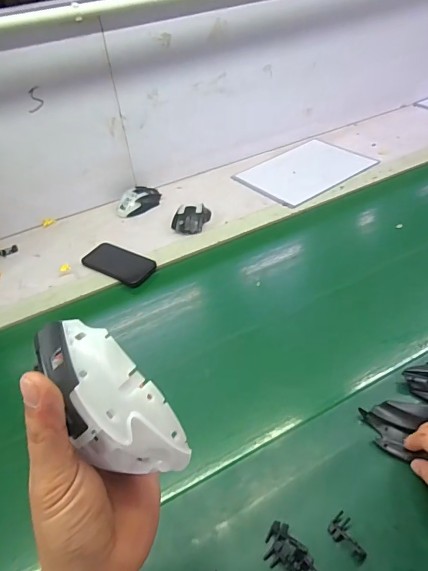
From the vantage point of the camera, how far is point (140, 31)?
77.6 centimetres

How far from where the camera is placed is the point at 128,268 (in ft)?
2.529

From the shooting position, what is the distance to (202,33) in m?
0.842

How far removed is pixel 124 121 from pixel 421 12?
0.845 m

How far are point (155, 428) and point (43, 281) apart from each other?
0.628 m

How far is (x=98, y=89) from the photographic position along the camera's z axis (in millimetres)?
802

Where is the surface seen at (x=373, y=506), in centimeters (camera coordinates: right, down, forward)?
(18.2, 25.2, 45.9)

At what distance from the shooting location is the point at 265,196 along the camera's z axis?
93.0cm

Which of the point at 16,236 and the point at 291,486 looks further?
the point at 16,236

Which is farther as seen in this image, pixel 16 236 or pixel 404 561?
pixel 16 236

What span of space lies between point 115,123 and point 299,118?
498 mm

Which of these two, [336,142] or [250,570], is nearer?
[250,570]

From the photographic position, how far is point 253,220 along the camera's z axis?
0.868 meters

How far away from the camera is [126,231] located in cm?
87.8

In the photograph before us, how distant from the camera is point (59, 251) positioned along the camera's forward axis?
0.829 meters

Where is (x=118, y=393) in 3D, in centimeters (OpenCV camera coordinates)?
(-5.2, 5.9, 21.7)

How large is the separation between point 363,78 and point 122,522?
1198mm

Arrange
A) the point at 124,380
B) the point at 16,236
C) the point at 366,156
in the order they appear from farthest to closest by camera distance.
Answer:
the point at 366,156 → the point at 16,236 → the point at 124,380

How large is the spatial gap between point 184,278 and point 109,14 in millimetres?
500

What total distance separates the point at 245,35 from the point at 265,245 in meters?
0.479

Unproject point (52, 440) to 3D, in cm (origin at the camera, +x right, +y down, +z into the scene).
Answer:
(-8.5, 8.2, 20.8)

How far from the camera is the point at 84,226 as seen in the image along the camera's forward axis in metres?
0.893

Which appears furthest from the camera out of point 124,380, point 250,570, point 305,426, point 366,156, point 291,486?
point 366,156
